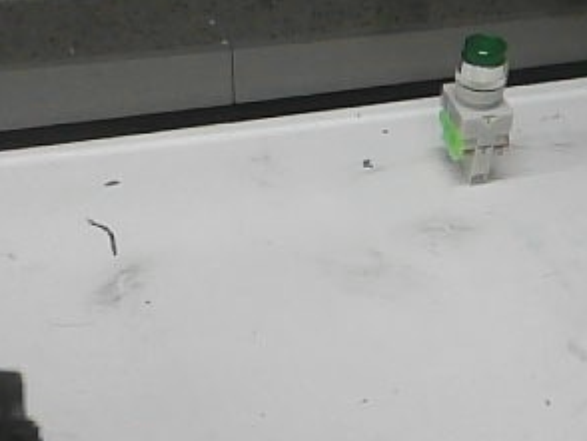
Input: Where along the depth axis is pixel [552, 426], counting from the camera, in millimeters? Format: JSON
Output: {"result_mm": 424}
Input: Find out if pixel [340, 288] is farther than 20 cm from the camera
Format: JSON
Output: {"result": true}
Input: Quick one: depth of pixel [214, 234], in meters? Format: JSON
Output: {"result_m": 0.522}
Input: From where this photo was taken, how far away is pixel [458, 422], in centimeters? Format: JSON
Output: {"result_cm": 42.6}
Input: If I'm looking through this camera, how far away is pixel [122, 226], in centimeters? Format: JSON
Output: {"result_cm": 52.8}
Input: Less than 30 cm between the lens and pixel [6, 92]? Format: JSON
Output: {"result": false}
